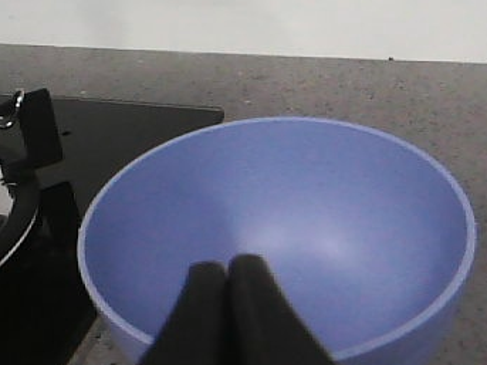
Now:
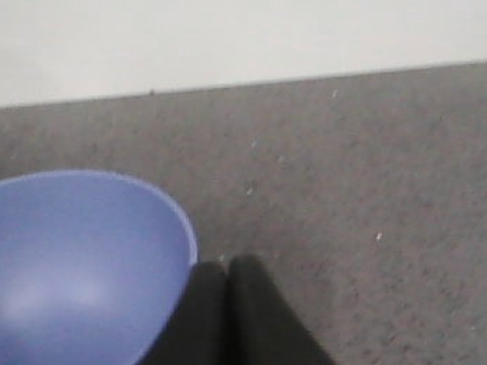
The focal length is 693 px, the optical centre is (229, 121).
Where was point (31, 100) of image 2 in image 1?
[266, 50]
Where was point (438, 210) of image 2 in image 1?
out of view
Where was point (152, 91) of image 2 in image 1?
[391, 58]
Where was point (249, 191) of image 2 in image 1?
out of view
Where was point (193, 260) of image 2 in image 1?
[471, 237]
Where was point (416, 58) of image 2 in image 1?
out of view
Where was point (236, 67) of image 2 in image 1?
out of view
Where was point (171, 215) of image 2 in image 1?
[442, 180]
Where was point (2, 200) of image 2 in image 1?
[256, 137]
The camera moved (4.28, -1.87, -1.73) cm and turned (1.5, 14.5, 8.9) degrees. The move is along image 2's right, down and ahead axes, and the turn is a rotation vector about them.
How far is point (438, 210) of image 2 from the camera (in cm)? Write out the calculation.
In image 1: out of view, so can't triangulate
Depth ~ 40.4 cm
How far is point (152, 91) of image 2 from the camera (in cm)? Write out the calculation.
In image 1: (391, 58)
Lens distortion: small
Corrected for the turn = (391, 58) rotated by (-1.5, -14.5, -8.9) degrees = (203, 67)
Parallax in x = 203 - 152 = 51 px
Pixels from centre = 203 - 229 = -26 px
Depth = (focal length * move right - pixels from centre * move ahead) / parallax = (693 * 4.28 - (-26) * (-1.73)) / 51 = (2966.04 - 44.98) / 51 = 2921.06 / 51 = 57.3 cm
